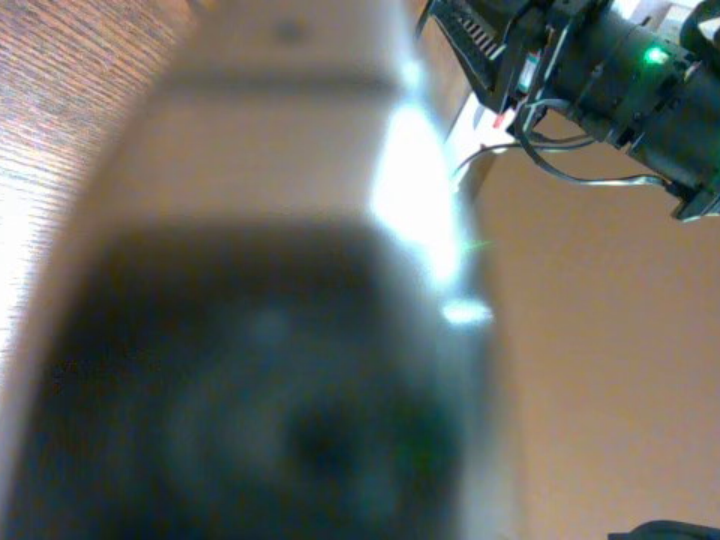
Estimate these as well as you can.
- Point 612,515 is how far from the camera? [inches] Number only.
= 27.9
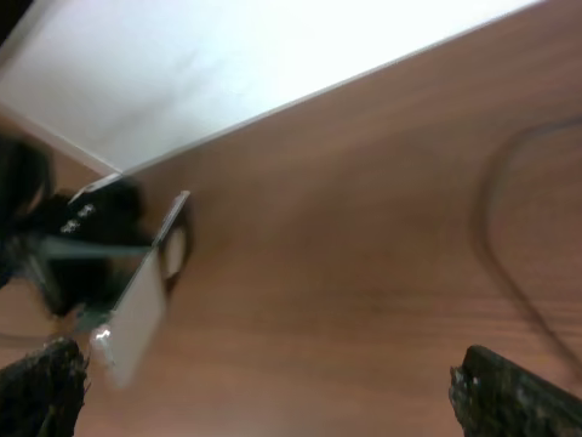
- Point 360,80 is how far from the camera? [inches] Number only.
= 25.4
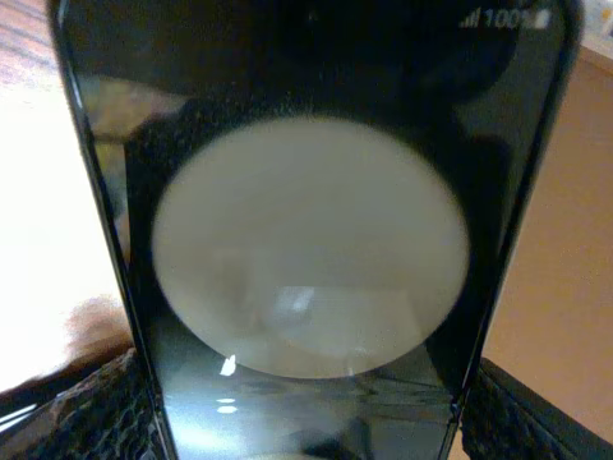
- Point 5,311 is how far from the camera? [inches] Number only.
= 13.1
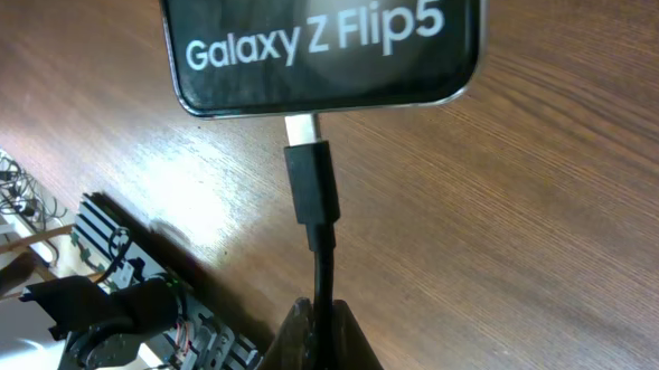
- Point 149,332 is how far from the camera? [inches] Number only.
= 14.6
